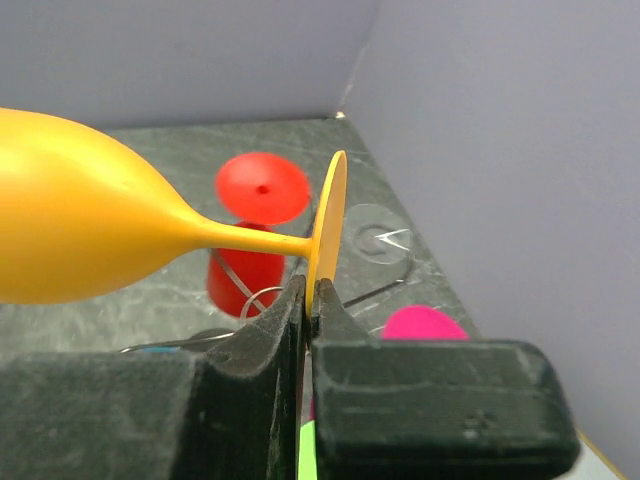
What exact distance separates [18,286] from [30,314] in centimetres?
48.2

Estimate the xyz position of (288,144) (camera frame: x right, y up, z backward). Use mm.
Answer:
(-84, 199, -846)

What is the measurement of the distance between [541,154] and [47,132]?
590 mm

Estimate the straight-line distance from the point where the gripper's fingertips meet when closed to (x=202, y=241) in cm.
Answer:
4.9

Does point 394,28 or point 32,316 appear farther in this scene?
point 394,28

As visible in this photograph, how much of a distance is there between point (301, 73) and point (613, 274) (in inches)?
26.56

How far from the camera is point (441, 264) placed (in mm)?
777

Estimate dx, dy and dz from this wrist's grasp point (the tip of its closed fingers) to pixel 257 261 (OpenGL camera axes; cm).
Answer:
(-6.2, -0.6, -22.0)

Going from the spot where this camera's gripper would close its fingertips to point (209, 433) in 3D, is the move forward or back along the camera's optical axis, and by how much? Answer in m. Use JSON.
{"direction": "back", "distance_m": 0.110}

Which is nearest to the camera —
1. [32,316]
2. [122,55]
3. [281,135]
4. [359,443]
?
[359,443]

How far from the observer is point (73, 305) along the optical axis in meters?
0.537

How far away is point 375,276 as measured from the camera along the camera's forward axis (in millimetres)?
689

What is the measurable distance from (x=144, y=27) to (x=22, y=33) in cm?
16.7

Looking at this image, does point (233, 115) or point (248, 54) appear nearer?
point (248, 54)

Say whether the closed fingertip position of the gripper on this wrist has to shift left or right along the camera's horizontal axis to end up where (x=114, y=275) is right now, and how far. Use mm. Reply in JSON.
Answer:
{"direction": "left", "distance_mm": 77}

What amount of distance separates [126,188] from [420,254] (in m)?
0.694

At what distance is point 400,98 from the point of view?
79.2cm

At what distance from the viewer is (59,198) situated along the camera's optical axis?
129mm

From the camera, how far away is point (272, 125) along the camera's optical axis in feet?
2.834

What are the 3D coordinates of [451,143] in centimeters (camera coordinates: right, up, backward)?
(22.0, 16.7, -69.8)

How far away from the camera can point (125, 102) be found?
0.725 metres

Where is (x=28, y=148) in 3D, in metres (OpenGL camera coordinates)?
(-0.099, 0.029, -0.129)

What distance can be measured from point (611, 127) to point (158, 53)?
695 millimetres

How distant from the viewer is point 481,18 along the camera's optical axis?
23.59 inches

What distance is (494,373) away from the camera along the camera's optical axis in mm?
32

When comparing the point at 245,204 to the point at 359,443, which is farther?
the point at 245,204

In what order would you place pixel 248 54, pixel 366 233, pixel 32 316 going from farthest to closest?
pixel 248 54 > pixel 32 316 > pixel 366 233
